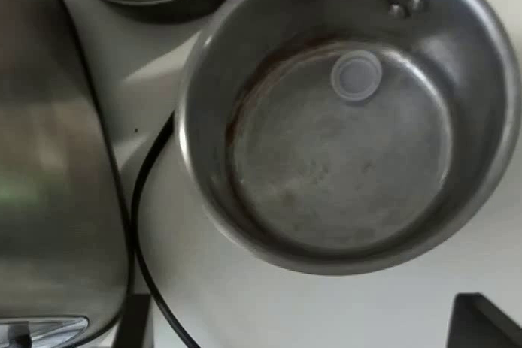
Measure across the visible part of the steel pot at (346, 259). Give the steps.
Real span ≈ 15.0 cm
Edge pixels: (179, 127), (518, 127)
Span in pixels = 518 - 179 = 339 px
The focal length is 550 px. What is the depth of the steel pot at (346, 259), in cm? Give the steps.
Distance from the camera = focal length · real span / span in pixels = 550 · 15.0 / 339 = 24.3 cm
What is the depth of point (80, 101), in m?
0.331
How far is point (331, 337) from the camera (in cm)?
32.2
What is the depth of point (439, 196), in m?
0.306
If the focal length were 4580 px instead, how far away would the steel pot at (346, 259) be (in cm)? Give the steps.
Distance from the camera = focal length · real span / span in pixels = 4580 · 15.0 / 339 = 202.7 cm
